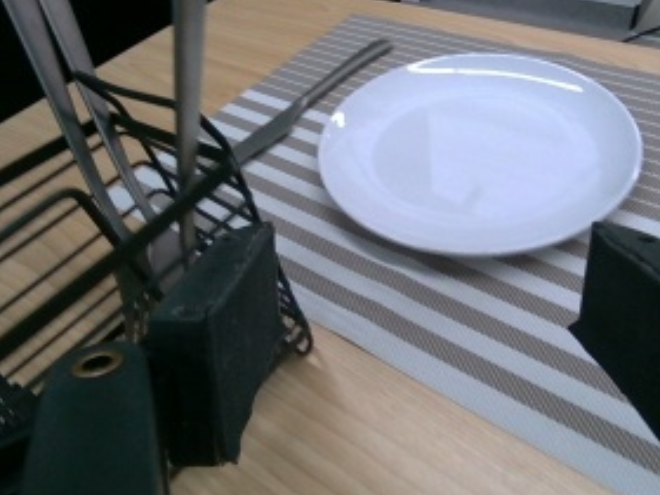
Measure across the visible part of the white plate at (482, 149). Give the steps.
True size ≈ 19.6 cm
Edge pixels: (319, 154), (639, 154)
Size in pixels = 639 - 319 = 320 px
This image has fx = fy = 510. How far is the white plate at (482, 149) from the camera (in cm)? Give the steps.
Depth = focal length × true size / size in pixels = 510 × 19.6 / 320 = 31.2 cm
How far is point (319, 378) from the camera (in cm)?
24.7
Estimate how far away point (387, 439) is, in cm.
22.3
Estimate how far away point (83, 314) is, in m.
0.288
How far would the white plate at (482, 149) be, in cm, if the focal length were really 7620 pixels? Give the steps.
Depth = focal length × true size / size in pixels = 7620 × 19.6 / 320 = 466.7 cm
